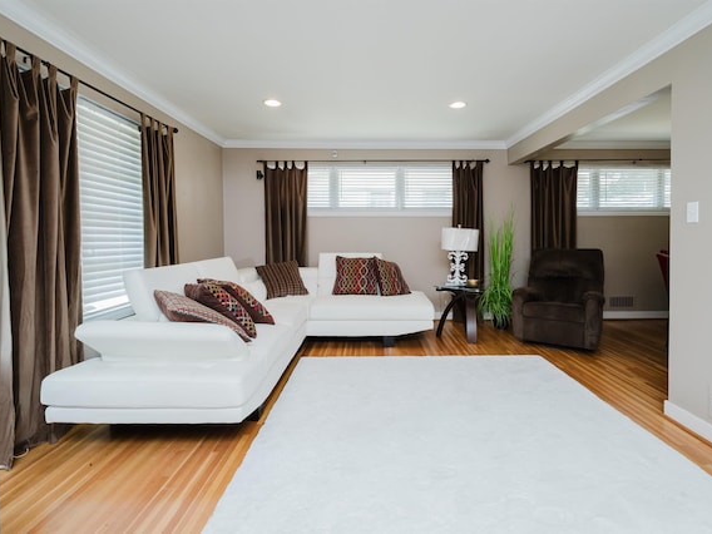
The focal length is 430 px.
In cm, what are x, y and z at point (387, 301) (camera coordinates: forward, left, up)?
(468, -35, -37)

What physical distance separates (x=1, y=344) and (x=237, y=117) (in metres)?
3.12

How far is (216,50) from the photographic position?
9.66ft

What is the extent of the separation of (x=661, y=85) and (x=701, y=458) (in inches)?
88.0

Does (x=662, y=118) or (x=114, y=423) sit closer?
(x=114, y=423)

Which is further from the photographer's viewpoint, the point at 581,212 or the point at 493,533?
the point at 581,212

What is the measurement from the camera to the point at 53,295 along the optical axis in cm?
245

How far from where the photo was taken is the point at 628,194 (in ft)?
19.2

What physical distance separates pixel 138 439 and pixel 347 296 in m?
2.81

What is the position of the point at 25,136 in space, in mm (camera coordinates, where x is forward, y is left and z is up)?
(2341, 1781, 707)

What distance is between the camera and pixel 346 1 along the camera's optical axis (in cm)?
233

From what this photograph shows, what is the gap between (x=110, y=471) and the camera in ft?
6.98

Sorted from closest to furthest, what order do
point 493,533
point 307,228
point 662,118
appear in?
point 493,533, point 662,118, point 307,228

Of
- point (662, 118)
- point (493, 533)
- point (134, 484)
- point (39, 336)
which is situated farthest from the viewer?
point (662, 118)

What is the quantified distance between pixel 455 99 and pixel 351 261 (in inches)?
85.0

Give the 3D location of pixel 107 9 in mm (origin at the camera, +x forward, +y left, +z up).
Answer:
(2416, 1385, 1435)

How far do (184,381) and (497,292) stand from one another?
13.3ft

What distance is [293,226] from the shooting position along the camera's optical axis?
5.66 m

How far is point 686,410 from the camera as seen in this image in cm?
260

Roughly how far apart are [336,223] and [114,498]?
14.2 feet

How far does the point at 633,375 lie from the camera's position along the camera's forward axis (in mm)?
3536

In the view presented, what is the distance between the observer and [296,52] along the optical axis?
295cm

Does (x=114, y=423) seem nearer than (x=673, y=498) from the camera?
No
